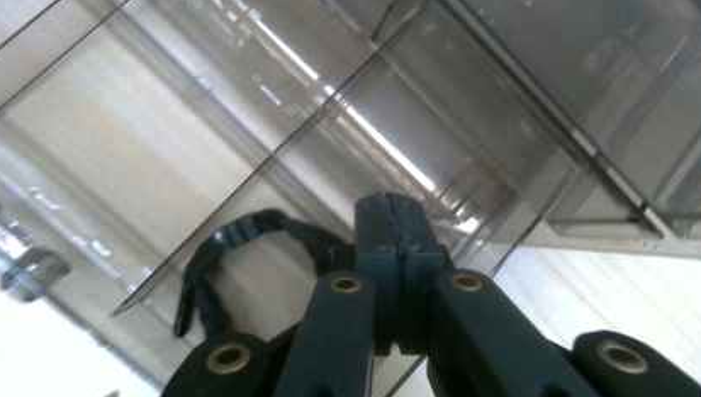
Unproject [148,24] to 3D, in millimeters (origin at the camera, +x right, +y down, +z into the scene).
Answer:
(-67, -58, 121)

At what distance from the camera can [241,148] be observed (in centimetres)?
12.5

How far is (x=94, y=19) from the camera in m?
0.118

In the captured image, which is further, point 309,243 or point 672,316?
point 672,316

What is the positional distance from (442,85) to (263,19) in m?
0.069

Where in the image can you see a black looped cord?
(245, 236)

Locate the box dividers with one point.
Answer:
(501, 97)

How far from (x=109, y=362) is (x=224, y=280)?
41mm

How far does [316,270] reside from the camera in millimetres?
125

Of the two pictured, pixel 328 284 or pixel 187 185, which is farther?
pixel 187 185

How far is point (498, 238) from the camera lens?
5.56 inches

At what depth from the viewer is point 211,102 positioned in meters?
0.124

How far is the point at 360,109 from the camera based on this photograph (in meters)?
0.133

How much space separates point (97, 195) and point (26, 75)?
0.141 feet

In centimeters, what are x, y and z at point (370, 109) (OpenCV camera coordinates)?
(0.7, -3.2, 13.4)

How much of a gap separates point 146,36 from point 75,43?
0.070 feet

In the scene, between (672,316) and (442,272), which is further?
(672,316)

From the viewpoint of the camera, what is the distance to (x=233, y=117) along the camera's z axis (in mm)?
125

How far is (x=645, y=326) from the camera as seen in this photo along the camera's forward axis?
0.154 metres
